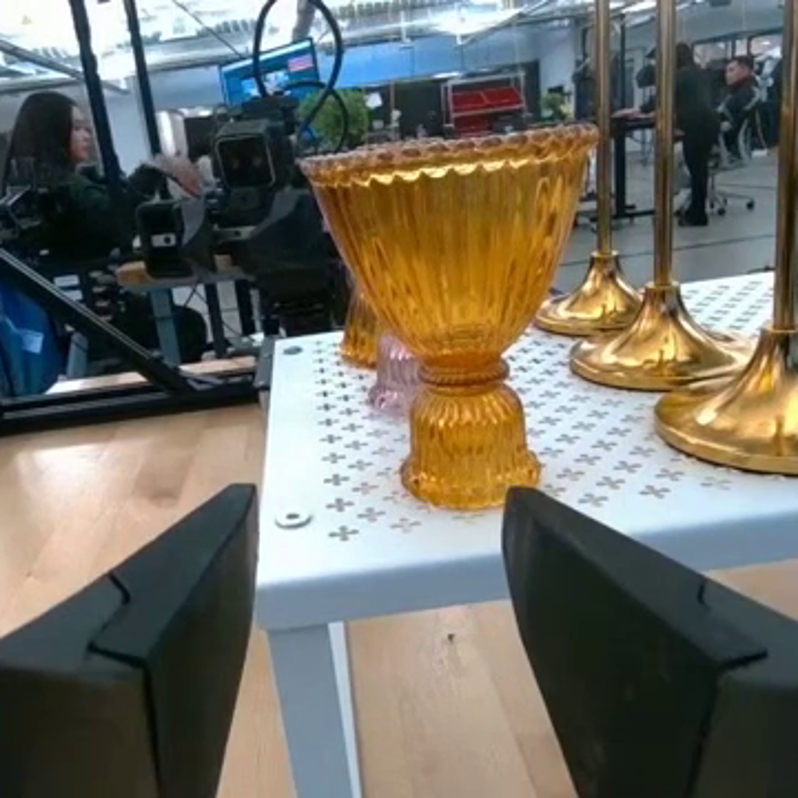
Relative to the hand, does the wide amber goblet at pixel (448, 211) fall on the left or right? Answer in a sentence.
Relative to the end effector, the wide amber goblet at pixel (448, 211) falls on the right.

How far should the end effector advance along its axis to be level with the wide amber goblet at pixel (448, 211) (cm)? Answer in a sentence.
Measured along the approach axis, the fingertips are short of the wide amber goblet at pixel (448, 211) by 6.6 cm.

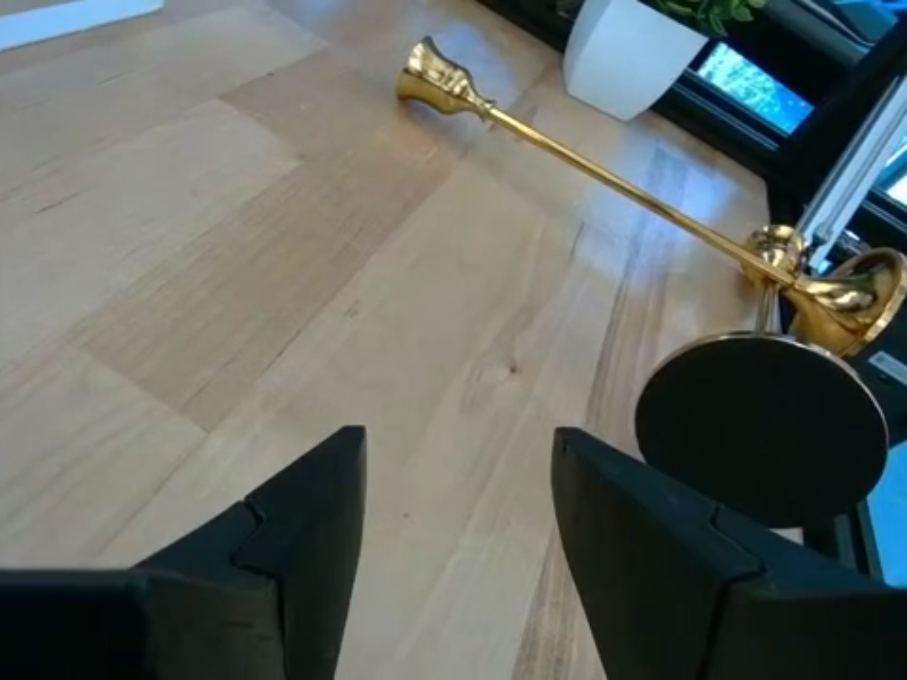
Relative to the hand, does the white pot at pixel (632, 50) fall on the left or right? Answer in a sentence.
Relative to the end effector, the white pot falls on the right.

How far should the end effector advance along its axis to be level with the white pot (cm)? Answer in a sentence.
Measured along the approach axis, the fingertips are short of the white pot by 32.9 cm.

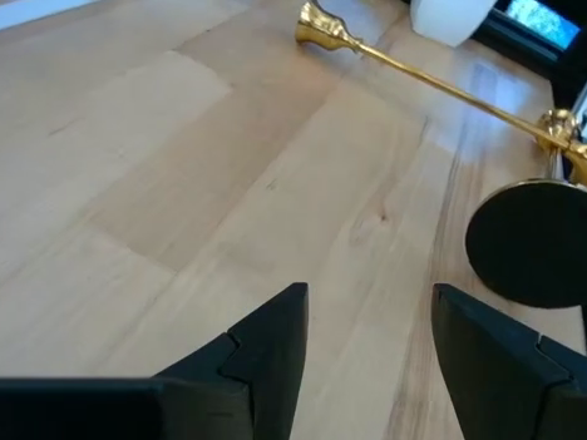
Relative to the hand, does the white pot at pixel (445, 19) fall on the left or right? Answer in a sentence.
Relative to the end effector, the white pot falls on the right.

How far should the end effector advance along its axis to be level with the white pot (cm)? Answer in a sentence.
Measured along the approach axis, the fingertips are short of the white pot by 34.4 cm.

